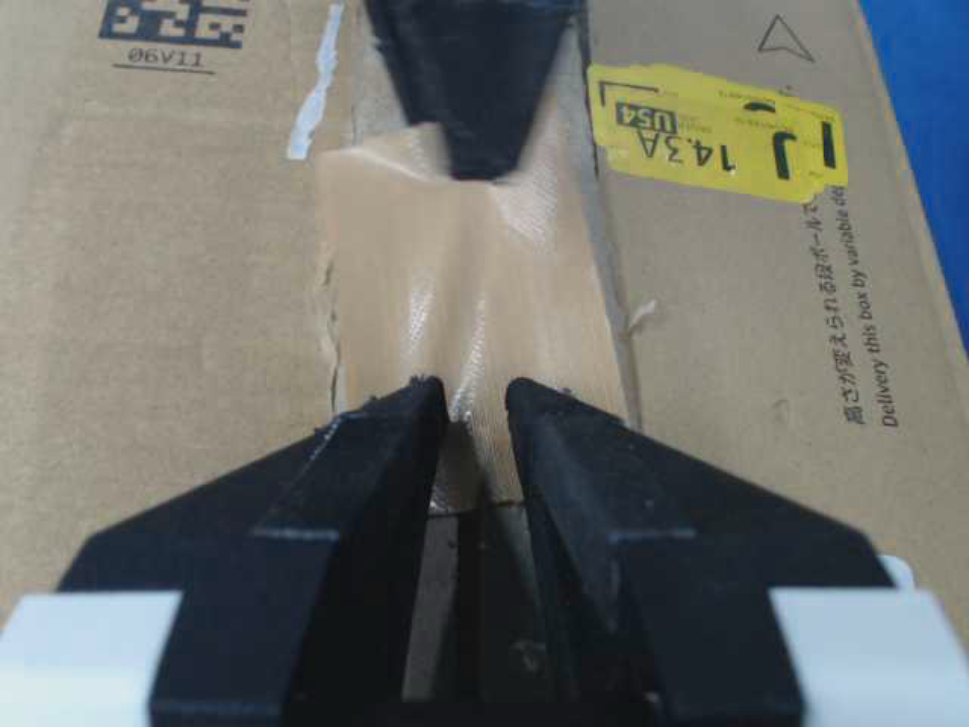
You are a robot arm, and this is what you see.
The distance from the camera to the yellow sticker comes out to 220 mm.
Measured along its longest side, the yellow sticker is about 61 mm.
